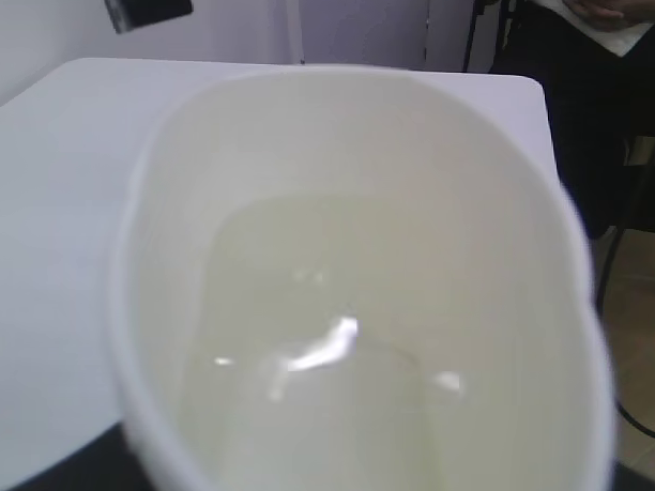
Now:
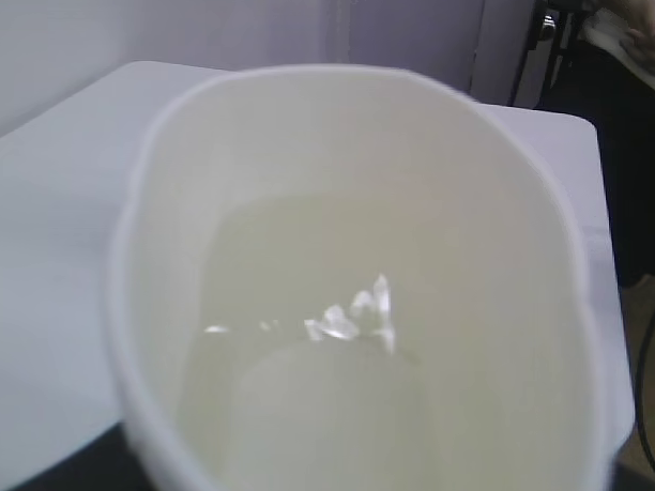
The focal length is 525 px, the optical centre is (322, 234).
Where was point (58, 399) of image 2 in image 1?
[16, 411]
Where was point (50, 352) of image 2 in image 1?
[4, 364]
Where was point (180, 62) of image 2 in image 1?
[123, 56]
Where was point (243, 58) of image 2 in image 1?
[190, 47]
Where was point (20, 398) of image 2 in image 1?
out of view
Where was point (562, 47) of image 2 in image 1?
[510, 10]
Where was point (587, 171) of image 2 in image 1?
[534, 129]
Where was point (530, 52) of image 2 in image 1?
[478, 17]
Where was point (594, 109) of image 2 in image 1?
[545, 69]
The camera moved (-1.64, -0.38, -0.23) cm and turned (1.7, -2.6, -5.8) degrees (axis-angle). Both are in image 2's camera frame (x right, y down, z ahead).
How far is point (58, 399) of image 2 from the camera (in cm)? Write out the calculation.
Match in image 1: (16, 411)
Lens distortion: small
Without the rotation = (16, 411) rotated by (-1.7, 2.6, 5.8) degrees = (28, 393)
Disparity in x = 28 - 58 = -30 px
Pixels from centre = 28 - 322 = -294 px
Depth = (focal length * move right - pixels from centre * move ahead) / disparity = (525 * (-1.64) - (-294) * (-0.23)) / (-30) = (-861 - 67.62) / (-30) = -928.62 / (-30) = 31.0 cm
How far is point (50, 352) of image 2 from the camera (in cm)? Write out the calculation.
Match in image 1: (4, 364)
Lens distortion: small
Without the rotation = (4, 364) rotated by (-1.7, 2.6, 5.8) degrees = (22, 346)
Disparity in x = 22 - 50 = -28 px
Pixels from centre = 22 - 322 = -300 px
Depth = (focal length * move right - pixels from centre * move ahead) / disparity = (525 * (-1.64) - (-300) * (-0.23)) / (-28) = (-861 - 69) / (-28) = -930 / (-28) = 33.2 cm
